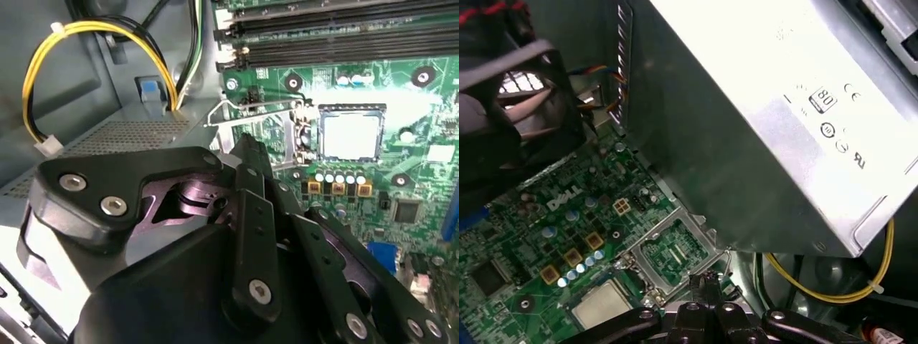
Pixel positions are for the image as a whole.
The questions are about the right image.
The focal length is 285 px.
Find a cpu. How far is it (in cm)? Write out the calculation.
Location: (603, 307)
Edge pixels: (576, 316), (623, 292)
Size in the image = √((623 − 576)² + (316 − 292)²) = 53 px
Actual size ≈ 3.5 cm
Distance = focal length × actual size / size in the image = 285 × 3.5 / 53 = 18.8 cm
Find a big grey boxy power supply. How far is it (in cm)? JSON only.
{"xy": [767, 143], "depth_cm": 10.3}
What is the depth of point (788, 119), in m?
0.107
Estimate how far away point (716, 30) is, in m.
0.109
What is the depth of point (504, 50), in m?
0.091
